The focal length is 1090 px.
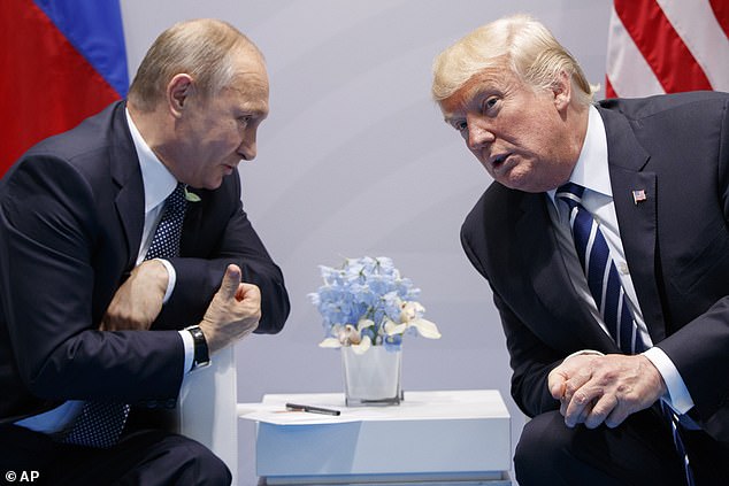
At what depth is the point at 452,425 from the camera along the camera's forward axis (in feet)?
8.90

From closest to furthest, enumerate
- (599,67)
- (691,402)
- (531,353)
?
(691,402)
(531,353)
(599,67)

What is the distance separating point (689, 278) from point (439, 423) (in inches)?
29.1

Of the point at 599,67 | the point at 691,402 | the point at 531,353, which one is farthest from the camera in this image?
the point at 599,67

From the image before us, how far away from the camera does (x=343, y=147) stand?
13.0 ft

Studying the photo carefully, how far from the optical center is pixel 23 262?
91.4 inches

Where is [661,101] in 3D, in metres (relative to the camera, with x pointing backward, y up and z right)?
(-2.50, 0.32, 0.68)

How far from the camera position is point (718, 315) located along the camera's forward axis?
7.16 feet

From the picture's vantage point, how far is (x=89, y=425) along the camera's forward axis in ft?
8.02

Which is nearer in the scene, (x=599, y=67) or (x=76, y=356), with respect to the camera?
(x=76, y=356)

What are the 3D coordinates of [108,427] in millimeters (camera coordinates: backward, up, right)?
(-2449, -416, -575)

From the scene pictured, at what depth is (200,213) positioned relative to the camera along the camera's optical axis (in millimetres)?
2736

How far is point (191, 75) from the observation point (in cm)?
253

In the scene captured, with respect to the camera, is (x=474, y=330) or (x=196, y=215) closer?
(x=196, y=215)

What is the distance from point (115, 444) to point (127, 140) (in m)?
0.69

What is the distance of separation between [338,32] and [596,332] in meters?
1.91

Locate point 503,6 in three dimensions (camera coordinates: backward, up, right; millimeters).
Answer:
(-3908, 849, 496)

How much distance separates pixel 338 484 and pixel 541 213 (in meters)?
0.84

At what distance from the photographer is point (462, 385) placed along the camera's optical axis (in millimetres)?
4008

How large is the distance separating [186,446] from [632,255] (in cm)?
106

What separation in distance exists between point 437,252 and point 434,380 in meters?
0.47

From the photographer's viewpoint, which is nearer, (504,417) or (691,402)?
(691,402)

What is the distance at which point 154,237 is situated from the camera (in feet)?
8.51
